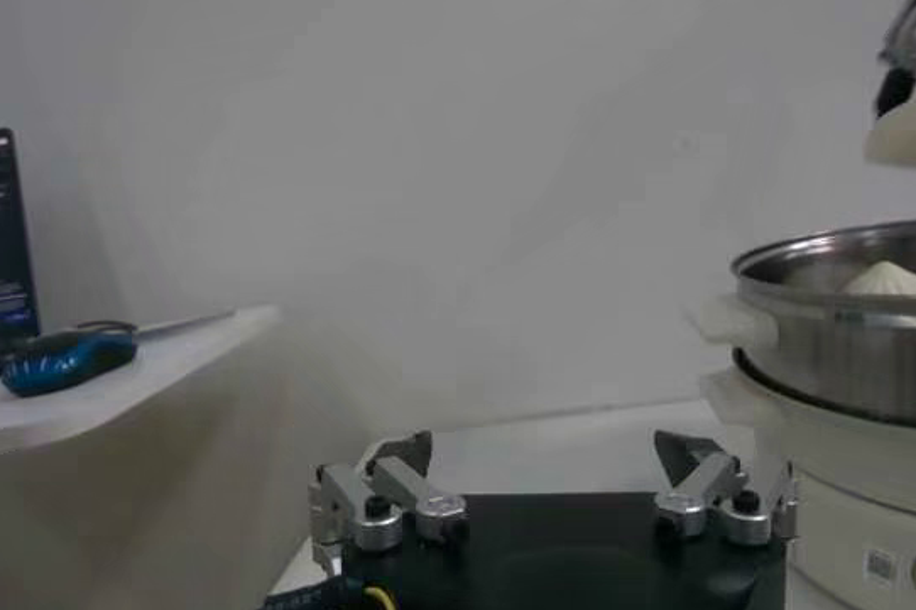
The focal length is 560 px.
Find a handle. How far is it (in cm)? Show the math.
Position in the image: (730, 321)
Edge pixels: (690, 321), (774, 321)
Apparent span = 774 − 690 = 84 px
Physical span ≈ 5.7 cm
Depth = focal length × physical span / apparent span = 560 × 5.7 / 84 = 38.0 cm
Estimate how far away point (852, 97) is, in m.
0.636
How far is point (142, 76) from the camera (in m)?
0.677
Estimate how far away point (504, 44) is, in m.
0.645
